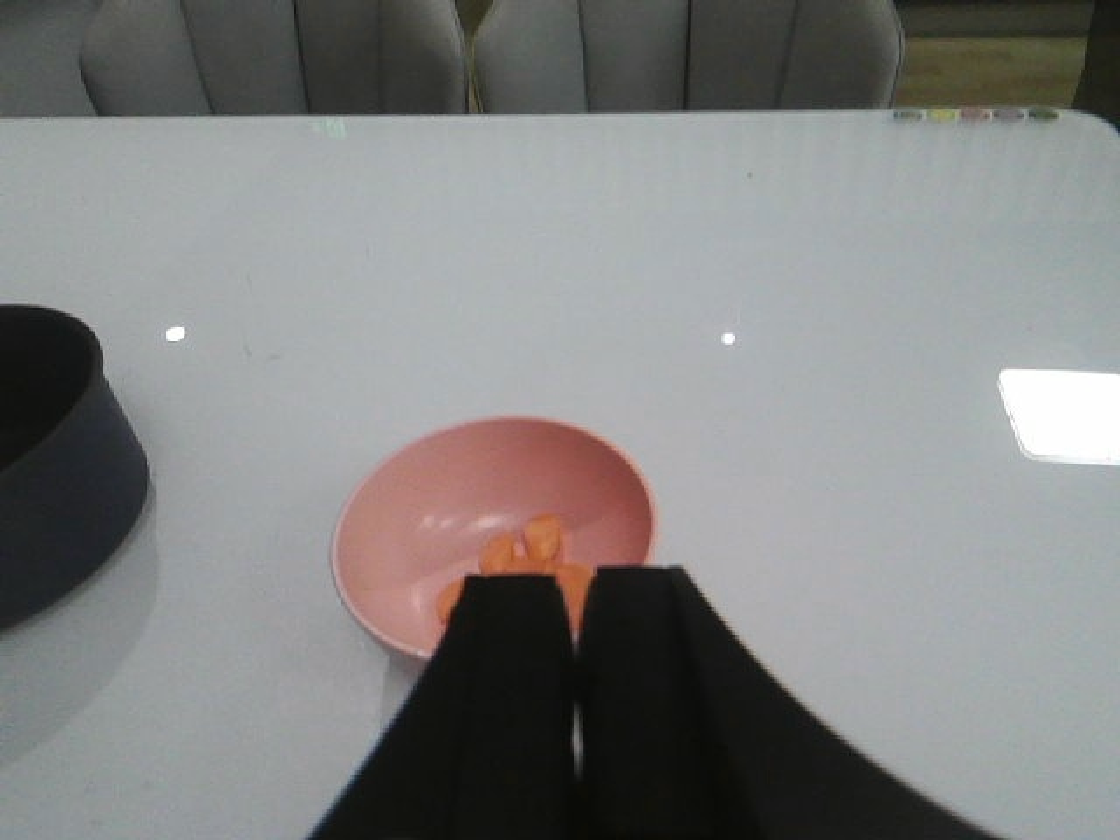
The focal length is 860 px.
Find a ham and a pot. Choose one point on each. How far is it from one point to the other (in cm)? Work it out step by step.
Ham: at (534, 545), depth ≈ 40.6 cm
Pot: at (53, 475), depth ≈ 38.2 cm
Gap in the image plane ≈ 21.4 cm
Depth gap = 40.6 − 38.2 = 2.4 cm
Total distance = √(gap in the image plane² + depth gap²) = √(21.4² + 2.4²) = 21.5 cm
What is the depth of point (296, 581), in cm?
41.8
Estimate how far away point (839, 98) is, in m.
0.953
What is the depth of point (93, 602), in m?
0.417
